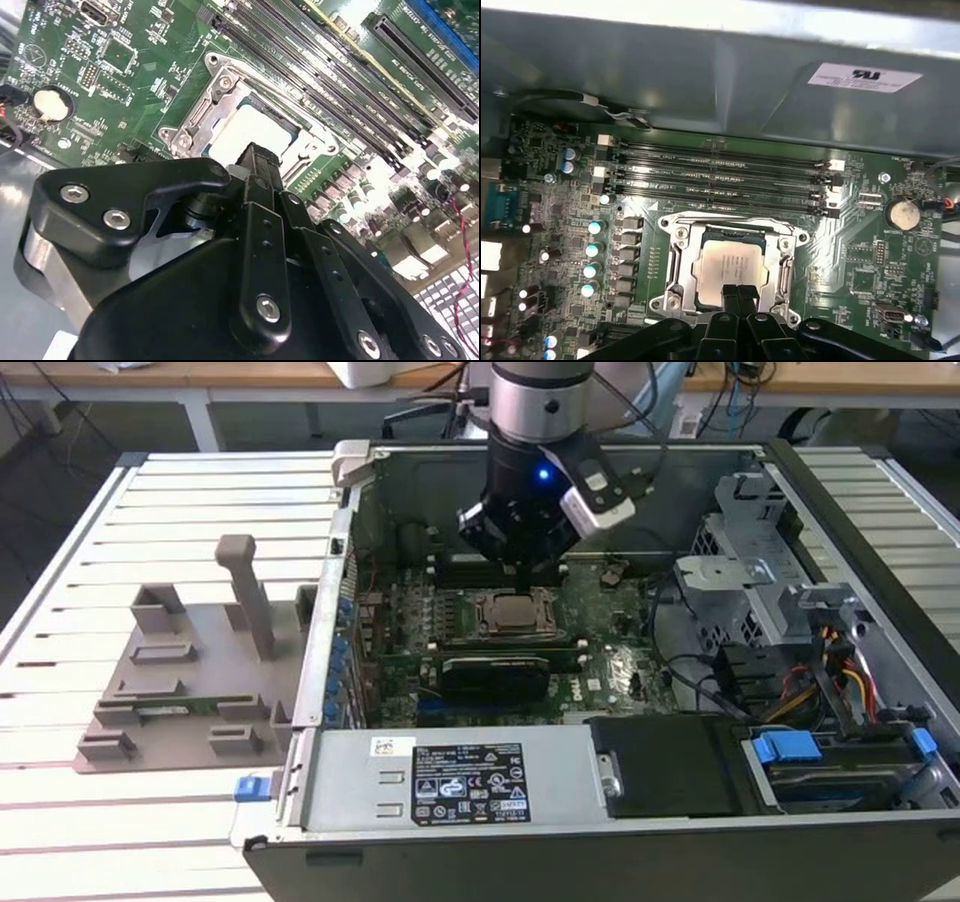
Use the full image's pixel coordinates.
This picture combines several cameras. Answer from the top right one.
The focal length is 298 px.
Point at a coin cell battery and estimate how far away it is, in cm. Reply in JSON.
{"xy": [902, 214], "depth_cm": 20.0}
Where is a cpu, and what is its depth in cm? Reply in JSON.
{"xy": [732, 268], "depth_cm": 19.6}
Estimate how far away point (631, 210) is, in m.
0.20
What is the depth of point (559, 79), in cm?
13.4
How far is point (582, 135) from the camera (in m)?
0.21
